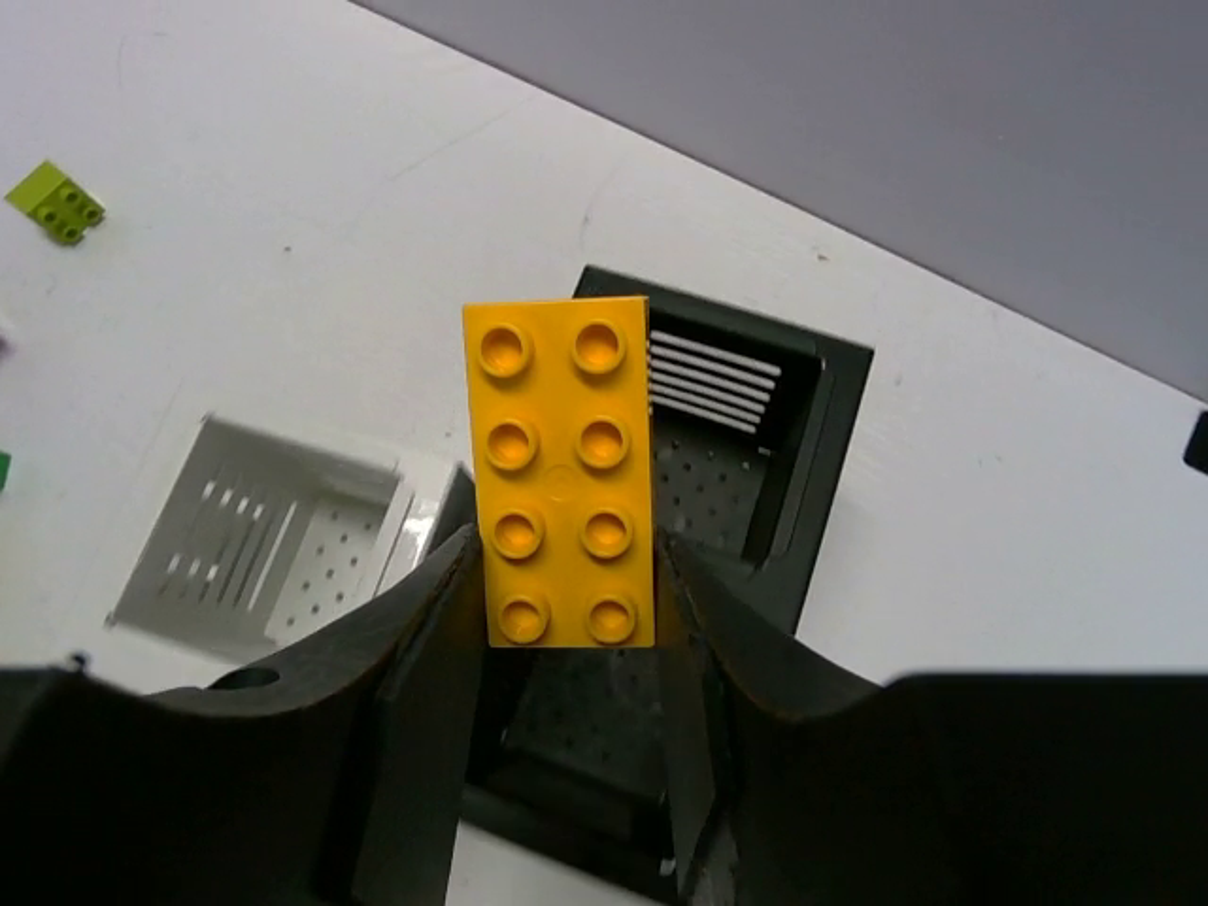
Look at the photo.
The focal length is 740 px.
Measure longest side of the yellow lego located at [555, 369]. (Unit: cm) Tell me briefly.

About 6.2 centimetres, I think.

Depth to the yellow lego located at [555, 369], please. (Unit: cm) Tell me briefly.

Close to 12.8 centimetres.

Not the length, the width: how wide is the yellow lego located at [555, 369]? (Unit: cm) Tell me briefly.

Around 3.1 centimetres across.

